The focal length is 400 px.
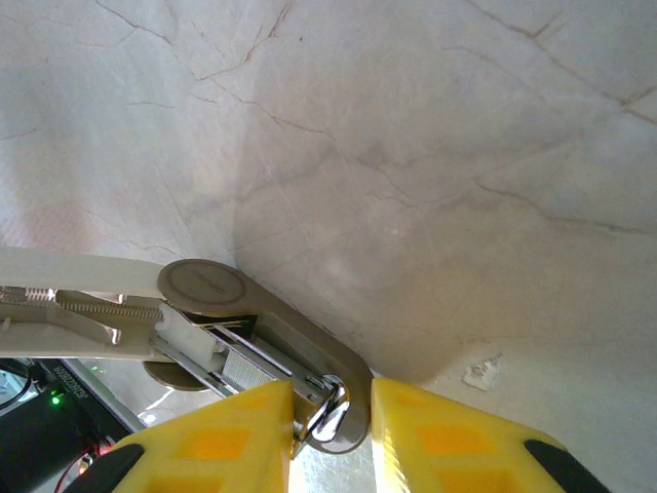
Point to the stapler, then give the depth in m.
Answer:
[262,308], 0.102 m

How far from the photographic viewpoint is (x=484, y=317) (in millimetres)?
75

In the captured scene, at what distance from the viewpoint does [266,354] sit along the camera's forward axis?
9.7 cm

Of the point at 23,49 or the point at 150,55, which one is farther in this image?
the point at 23,49

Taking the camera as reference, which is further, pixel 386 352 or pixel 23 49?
pixel 23 49

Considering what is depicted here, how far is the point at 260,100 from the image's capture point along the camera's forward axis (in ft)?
0.29

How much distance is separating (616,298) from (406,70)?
0.05m

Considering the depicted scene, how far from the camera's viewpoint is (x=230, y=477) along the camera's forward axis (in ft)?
0.18

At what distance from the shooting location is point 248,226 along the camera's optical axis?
0.11m

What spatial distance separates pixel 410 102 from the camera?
68 millimetres

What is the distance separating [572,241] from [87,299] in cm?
10.5

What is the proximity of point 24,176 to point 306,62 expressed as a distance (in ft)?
0.67

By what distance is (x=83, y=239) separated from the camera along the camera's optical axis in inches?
7.52

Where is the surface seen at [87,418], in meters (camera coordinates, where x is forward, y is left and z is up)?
(0.310, 0.183, -0.132)

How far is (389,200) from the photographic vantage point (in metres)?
0.08

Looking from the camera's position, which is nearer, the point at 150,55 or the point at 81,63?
the point at 150,55

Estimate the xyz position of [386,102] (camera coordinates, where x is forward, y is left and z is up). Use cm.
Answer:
(7.1, -1.1, 2.6)

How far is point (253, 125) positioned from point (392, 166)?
3.7cm
